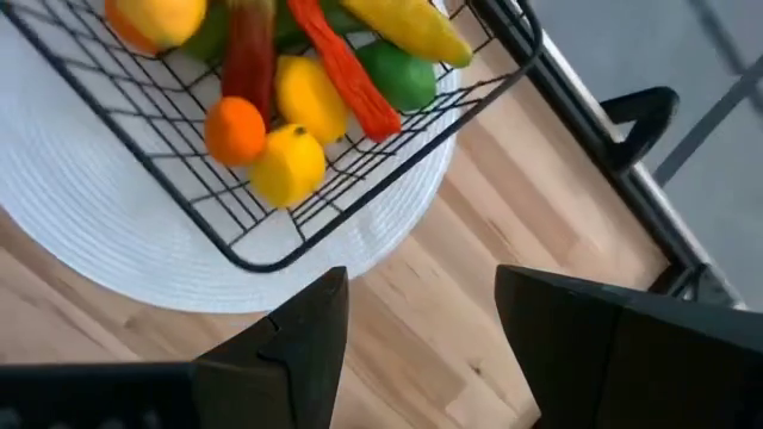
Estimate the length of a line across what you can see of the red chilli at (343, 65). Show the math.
Actual size ≈ 2.3 cm
Endpoints: (328, 76), (355, 58)
Apparent size = √((355 − 328)² + (76 − 58)²) = 32 px
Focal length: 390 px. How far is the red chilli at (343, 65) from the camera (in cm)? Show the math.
Distance from the camera = focal length × actual size ÷ apparent size = 390 × 2.3 ÷ 32 = 28.0 cm
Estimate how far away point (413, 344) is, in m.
0.359
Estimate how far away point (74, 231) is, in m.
0.286
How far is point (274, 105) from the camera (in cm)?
28.3
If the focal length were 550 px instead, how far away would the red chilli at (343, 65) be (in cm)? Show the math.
Distance from the camera = focal length × actual size ÷ apparent size = 550 × 2.3 ÷ 32 = 39.5 cm
